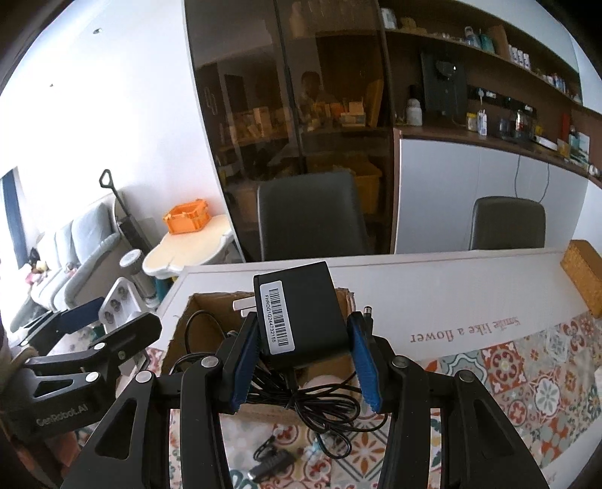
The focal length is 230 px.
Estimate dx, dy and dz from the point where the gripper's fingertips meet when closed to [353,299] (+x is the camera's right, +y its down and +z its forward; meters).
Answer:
(0.058, 0.012, 0.143)

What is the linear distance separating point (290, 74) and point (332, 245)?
76.0cm

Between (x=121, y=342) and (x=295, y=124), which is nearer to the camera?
(x=121, y=342)

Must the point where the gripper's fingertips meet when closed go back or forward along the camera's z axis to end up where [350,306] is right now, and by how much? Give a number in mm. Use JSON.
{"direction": "forward", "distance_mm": 146}

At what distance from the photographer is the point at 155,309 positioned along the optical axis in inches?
55.42

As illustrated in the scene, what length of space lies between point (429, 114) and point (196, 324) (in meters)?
1.342

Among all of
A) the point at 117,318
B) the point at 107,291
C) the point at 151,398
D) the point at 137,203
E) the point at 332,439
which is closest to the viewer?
the point at 151,398

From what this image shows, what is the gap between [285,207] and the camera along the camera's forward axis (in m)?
0.837

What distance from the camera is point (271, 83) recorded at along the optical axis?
2.605ft

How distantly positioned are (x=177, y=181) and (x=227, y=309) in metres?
1.490

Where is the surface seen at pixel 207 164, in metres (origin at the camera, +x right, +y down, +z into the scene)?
(-0.635, -0.619, 1.336)

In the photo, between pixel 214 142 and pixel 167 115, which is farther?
pixel 167 115

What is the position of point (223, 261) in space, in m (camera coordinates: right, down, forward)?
(-0.455, 0.014, 1.247)

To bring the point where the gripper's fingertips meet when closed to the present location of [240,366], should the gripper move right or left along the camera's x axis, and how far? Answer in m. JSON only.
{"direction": "left", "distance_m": 0.024}

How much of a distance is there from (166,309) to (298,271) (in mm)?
549

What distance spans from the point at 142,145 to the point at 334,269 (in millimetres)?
1684

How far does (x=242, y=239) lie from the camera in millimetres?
1294

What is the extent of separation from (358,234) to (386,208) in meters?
0.398

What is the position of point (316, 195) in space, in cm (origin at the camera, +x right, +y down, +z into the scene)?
(4.4, -23.2, 82.0)

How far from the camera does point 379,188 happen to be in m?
1.080

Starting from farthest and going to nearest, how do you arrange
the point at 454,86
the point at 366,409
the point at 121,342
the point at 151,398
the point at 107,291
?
the point at 107,291, the point at 454,86, the point at 366,409, the point at 121,342, the point at 151,398

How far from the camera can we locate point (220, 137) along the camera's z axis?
959mm

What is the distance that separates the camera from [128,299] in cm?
14.9

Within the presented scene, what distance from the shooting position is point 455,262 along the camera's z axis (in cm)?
50.6

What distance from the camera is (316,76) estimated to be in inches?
32.21

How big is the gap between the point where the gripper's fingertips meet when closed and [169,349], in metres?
0.222

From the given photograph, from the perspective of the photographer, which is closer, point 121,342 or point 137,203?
point 121,342
